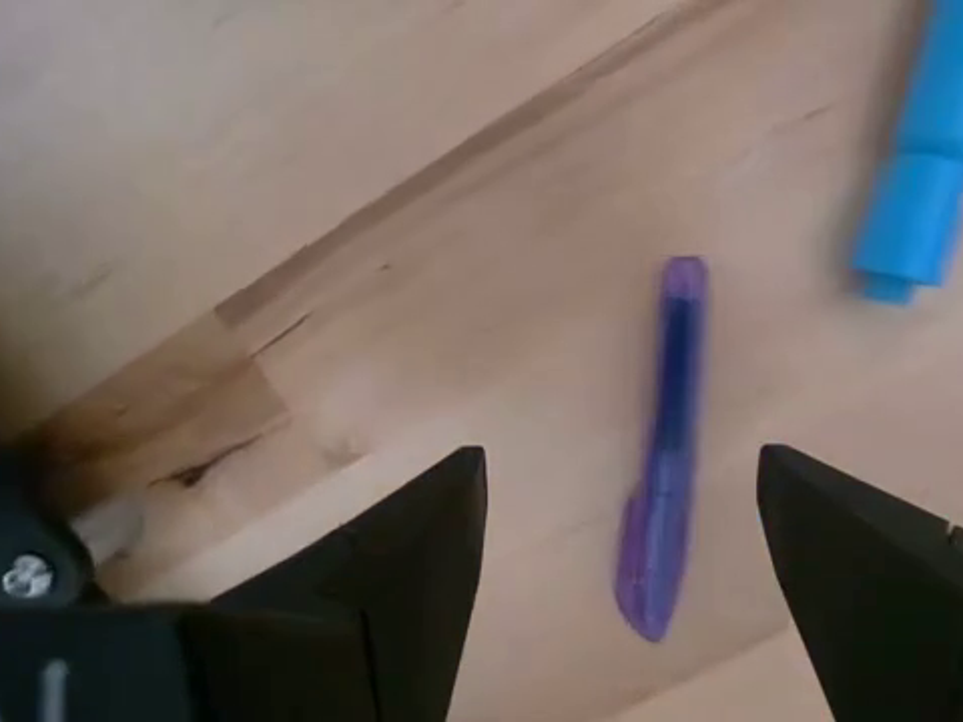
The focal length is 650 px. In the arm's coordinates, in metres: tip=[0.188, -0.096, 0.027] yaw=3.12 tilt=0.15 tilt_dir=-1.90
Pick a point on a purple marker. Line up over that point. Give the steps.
Purple marker: at (663, 446)
Spot straight below the gripper: (604, 410)
Error right in the picture ~ 0.013 m
Error up in the picture ~ -0.008 m
Picture right, in the arm's axes = (cos(yaw), sin(yaw)) = (cos(3.12), sin(3.12)) = (-1.000, 0.022)
Picture up, in the arm's axes = (-sin(yaw), cos(yaw)) = (-0.022, -1.000)
Move = error right * picture right + error up * picture up = 0.013 * (-1.000, 0.022) + (-0.008) * (-0.022, -1.000) = (-0.013, 0.008) m
Target = tip + move = (0.188, -0.096) + (-0.013, 0.008) = (0.175, -0.088) m
Length of the move = sqrt((-0.013)**2 + 0.008**2) = 0.015 m
Lined up to begin with (within 0.02 m)? 0.015 < 0.02, so yes
